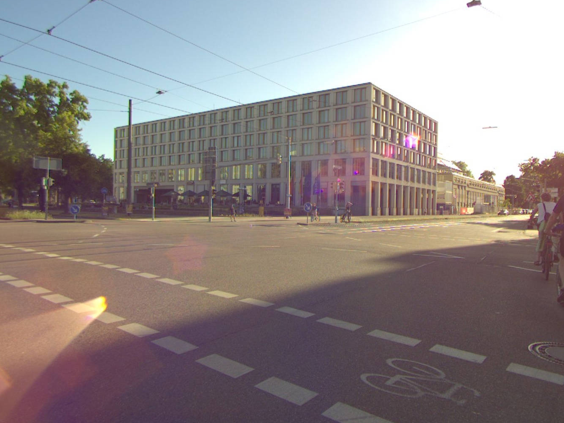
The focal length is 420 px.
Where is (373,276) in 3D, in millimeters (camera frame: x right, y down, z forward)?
(1774, 1207, 8023)

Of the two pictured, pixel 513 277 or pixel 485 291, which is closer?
pixel 485 291

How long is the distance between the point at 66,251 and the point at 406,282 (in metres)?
8.39

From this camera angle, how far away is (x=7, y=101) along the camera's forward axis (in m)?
51.2

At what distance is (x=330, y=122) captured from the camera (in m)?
78.2

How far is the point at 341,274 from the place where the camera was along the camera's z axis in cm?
808

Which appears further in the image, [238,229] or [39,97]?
[39,97]

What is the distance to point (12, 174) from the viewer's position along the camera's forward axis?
55.1 m

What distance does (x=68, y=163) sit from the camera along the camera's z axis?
46028 millimetres

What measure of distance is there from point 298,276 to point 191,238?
26.9 ft

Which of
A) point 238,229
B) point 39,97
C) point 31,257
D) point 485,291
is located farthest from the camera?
point 39,97

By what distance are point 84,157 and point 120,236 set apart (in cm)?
3522

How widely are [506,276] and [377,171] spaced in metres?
70.6

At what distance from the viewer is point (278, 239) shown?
1521 cm

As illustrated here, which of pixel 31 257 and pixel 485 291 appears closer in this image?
pixel 485 291

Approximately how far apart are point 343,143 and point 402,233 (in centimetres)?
5803

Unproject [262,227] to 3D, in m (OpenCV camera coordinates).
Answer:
(-1.04, 0.82, 22.20)

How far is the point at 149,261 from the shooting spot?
9106mm

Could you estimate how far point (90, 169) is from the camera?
4743cm

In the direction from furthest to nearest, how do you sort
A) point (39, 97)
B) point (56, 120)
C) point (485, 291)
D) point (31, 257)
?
1. point (39, 97)
2. point (56, 120)
3. point (31, 257)
4. point (485, 291)

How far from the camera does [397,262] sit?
985cm

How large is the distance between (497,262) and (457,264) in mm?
1300

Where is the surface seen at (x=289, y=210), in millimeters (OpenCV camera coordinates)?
(1195, -171, 61904)
